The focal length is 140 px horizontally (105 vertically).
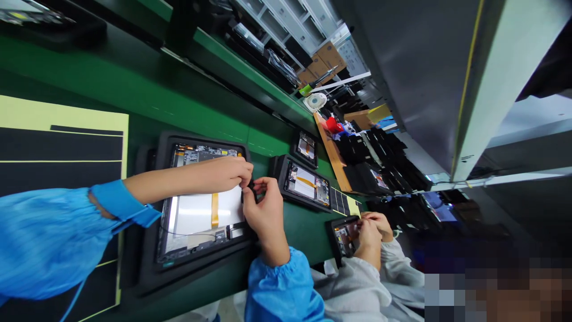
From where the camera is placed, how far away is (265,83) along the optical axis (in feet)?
2.398

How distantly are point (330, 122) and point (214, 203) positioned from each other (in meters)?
1.038

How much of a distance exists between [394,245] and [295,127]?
2.693 feet

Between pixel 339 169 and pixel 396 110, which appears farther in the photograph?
pixel 396 110

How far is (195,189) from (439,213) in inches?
63.72

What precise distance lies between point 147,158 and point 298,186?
12.68 inches

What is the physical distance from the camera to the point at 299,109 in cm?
93.8

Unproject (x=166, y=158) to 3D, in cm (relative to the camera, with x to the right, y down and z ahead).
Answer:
(-16.7, 0.1, 20.4)

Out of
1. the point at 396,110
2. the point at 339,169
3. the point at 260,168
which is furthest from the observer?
the point at 396,110

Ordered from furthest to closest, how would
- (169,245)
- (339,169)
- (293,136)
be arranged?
1. (339,169)
2. (293,136)
3. (169,245)

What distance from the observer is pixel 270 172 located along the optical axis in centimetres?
37.6

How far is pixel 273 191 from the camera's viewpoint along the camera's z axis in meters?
0.248

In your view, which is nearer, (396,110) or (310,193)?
(310,193)

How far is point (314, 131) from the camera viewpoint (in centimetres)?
85.9

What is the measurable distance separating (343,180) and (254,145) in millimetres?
495

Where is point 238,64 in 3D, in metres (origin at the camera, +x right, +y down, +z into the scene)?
(-0.187, -0.555, 0.624)

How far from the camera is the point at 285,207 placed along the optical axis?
386 millimetres

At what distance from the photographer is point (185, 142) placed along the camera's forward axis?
0.235 m

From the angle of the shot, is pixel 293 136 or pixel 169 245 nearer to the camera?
pixel 169 245

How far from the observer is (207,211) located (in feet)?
0.682

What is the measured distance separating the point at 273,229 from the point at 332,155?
0.653 meters

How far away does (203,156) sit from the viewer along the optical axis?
0.243 meters

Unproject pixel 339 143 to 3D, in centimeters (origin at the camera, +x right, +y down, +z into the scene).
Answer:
(37.4, -12.2, 87.0)
